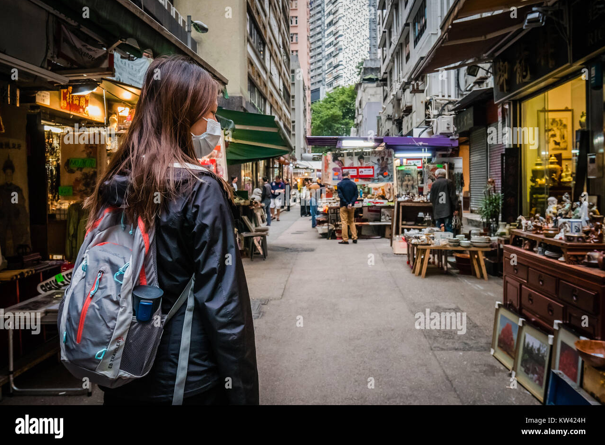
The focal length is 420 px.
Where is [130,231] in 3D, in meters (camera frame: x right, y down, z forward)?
(-0.63, 0.03, 1.53)

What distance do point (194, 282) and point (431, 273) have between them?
7.82 m

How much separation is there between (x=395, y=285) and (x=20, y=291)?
18.8ft

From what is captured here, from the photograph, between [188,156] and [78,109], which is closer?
[188,156]

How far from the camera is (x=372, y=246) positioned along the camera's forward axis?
41.5 ft

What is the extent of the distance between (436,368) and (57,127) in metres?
6.29

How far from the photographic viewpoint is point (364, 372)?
408 cm

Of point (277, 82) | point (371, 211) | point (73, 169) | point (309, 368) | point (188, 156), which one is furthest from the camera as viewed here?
point (277, 82)

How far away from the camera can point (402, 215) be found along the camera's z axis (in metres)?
12.9

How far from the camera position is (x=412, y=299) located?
664 cm

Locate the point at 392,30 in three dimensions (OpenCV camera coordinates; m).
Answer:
(6.89, -14.64, 31.67)

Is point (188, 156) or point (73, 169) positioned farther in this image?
point (73, 169)

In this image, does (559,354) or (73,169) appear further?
(73,169)

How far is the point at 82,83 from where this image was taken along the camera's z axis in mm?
5839

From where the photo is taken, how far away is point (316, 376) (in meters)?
4.00

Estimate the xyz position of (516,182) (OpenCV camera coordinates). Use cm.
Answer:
(440, -82, 854)

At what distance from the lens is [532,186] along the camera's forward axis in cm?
880

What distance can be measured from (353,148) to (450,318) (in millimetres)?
10848

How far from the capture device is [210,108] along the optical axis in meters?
1.72

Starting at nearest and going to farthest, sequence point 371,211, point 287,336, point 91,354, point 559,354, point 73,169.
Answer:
point 91,354 → point 559,354 → point 287,336 → point 73,169 → point 371,211

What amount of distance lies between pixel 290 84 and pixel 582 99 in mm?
55805

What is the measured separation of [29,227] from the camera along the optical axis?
515cm

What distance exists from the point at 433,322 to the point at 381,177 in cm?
1115
